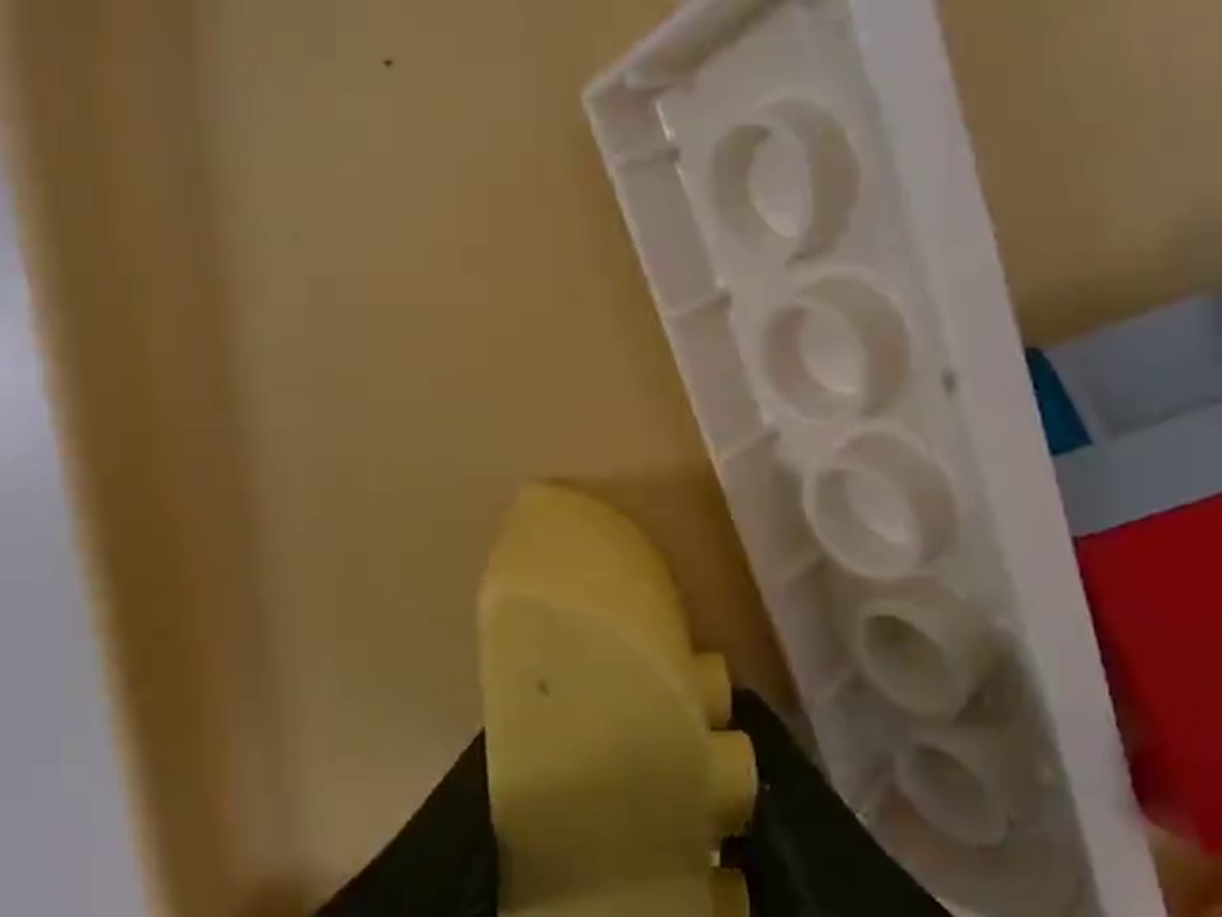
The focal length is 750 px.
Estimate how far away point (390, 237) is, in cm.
8.7
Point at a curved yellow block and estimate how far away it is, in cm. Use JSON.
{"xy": [585, 747], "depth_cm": 6.4}
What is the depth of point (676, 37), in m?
0.069
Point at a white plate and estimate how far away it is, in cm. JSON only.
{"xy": [1018, 480], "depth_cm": 6.3}
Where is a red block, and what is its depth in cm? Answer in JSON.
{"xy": [1173, 652], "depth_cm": 7.1}
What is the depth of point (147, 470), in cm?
8.9
